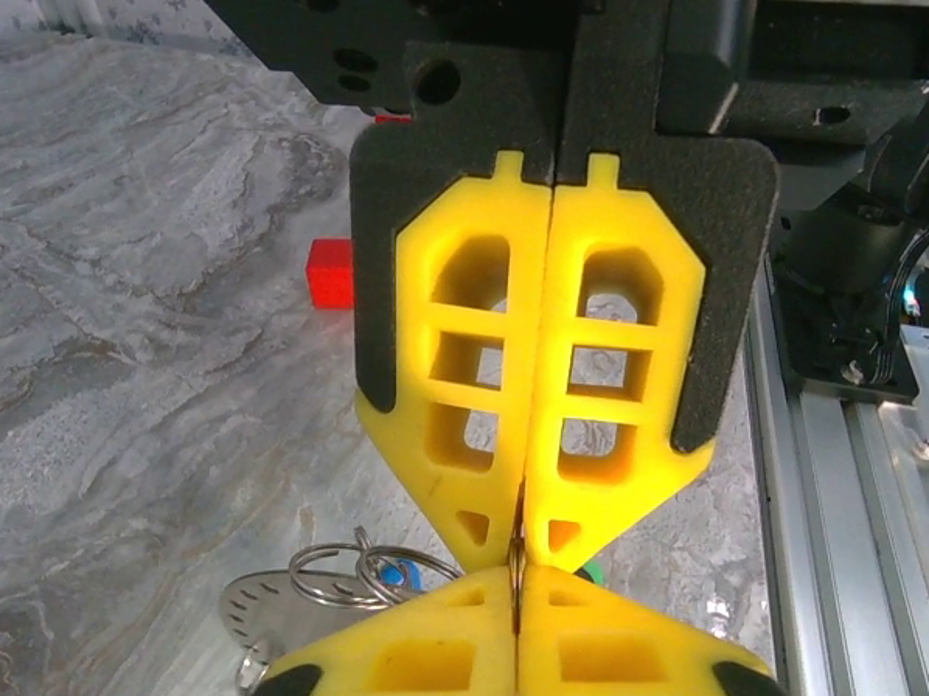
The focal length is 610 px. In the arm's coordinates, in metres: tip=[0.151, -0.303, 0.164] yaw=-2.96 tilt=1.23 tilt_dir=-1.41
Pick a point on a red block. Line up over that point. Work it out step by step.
Red block: pixel (330, 263)
Where the gripper would land: below the picture
Error right in the picture ≈ -0.096 m
Error up in the picture ≈ 0.240 m
Picture right, in the arm's axes = (cos(yaw), sin(yaw)) = (cos(-2.96), sin(-2.96)) = (-0.984, -0.181)
Picture up, in the arm's axes = (-sin(yaw), cos(yaw)) = (0.181, -0.984)
Move = error right * picture right + error up * picture up = -0.096 * (-0.984, -0.181) + 0.240 * (0.181, -0.984) = (0.138, -0.219) m
New position = tip + move = (0.151, -0.303) + (0.138, -0.219) = (0.289, -0.522) m
Length of the move = sqrt(0.138^2 + (-0.219)^2) = 0.259 m
Already lined up (within 0.02 m)? 0.259 >= 0.02, so no
